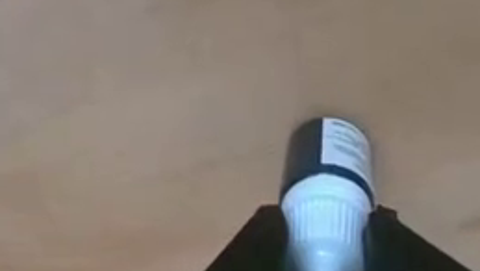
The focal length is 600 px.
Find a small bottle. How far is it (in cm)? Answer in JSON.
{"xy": [328, 203], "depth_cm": 10.2}
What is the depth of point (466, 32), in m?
0.122
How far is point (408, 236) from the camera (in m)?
0.094
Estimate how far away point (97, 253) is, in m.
0.160
